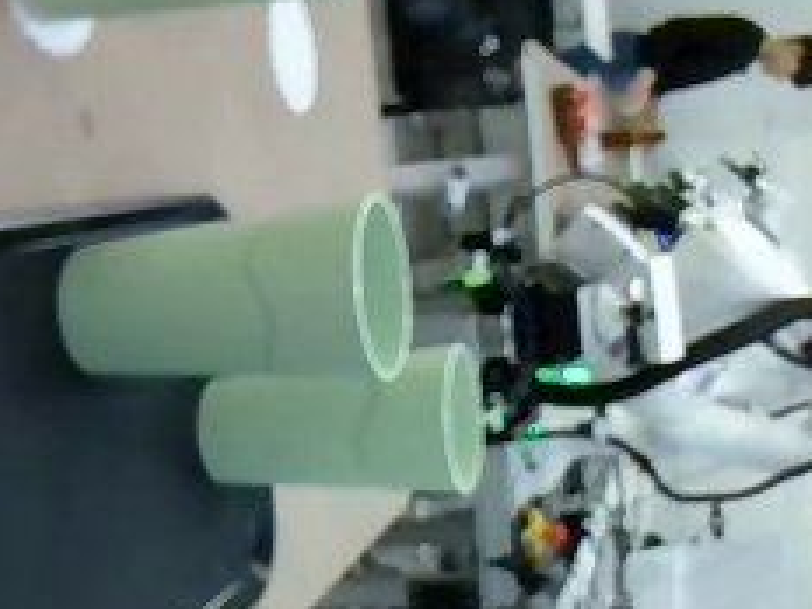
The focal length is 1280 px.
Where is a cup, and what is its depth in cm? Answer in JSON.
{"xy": [306, 292], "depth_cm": 56.8}
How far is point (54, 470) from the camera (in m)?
0.613
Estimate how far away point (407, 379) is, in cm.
72.4
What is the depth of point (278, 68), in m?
0.942
